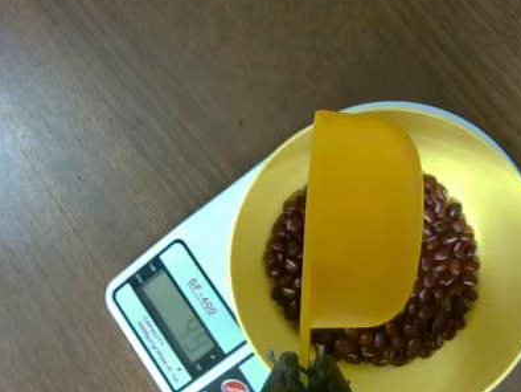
the yellow-orange scoop seen at 359,219 width, estimated: 0.029 meters.
the yellow-orange scoop seen at 359,219 tip-to-tip length: 0.056 meters.
the white digital scale seen at 179,310 vs the small pale yellow bowl seen at 515,266 farther: The white digital scale.
